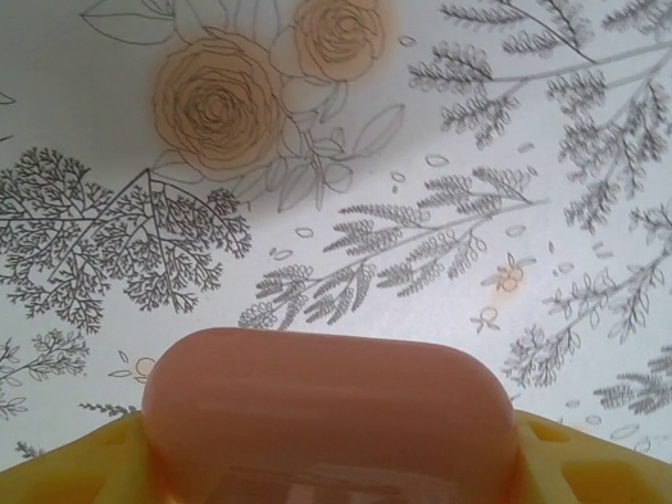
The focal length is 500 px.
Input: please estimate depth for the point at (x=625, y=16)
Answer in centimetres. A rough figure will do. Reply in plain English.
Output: The point at (x=625, y=16) sits 15cm from the camera.
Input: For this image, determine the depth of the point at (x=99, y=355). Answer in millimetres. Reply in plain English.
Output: The camera sees the point at (x=99, y=355) at a depth of 167mm.
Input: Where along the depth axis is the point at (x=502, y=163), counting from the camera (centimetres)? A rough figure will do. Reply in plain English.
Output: The distance between the lens and the point at (x=502, y=163) is 16cm.
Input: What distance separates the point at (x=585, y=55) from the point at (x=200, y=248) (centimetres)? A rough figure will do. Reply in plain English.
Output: Taking depth into account, the point at (x=585, y=55) and the point at (x=200, y=248) are 13cm apart.
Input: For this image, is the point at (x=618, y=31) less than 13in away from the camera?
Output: yep
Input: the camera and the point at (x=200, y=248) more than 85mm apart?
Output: yep
